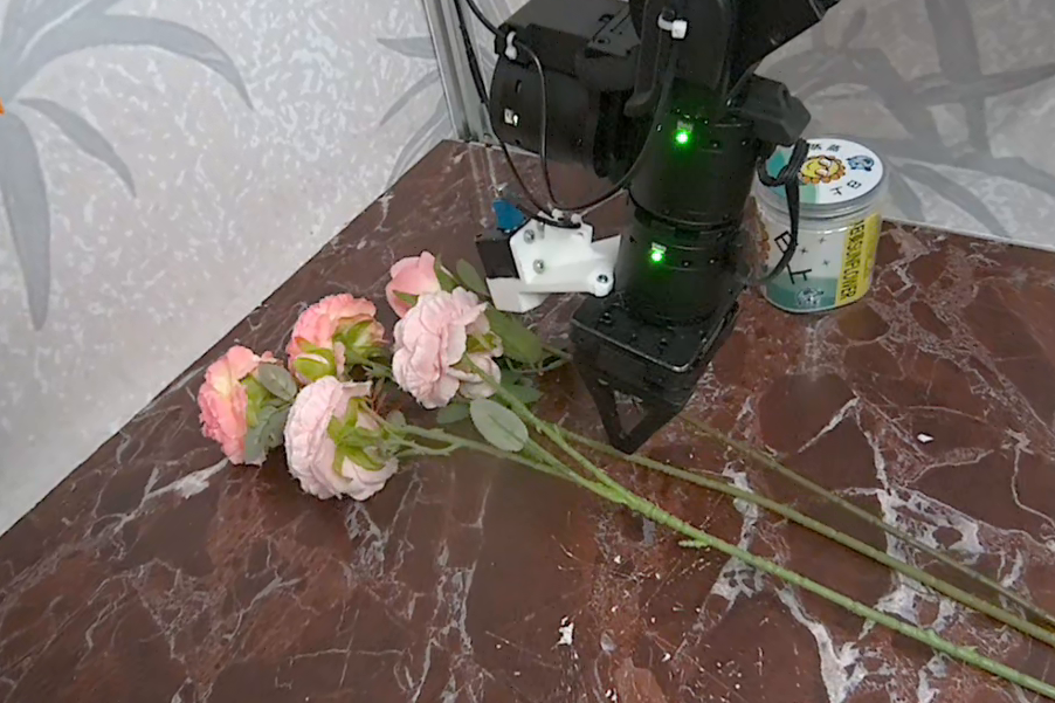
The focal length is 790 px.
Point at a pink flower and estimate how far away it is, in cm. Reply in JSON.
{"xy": [338, 440], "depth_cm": 49.7}
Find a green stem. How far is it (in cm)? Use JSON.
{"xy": [759, 455], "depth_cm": 47.4}
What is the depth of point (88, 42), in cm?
55.3
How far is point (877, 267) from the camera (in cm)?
58.7
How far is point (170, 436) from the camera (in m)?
0.597
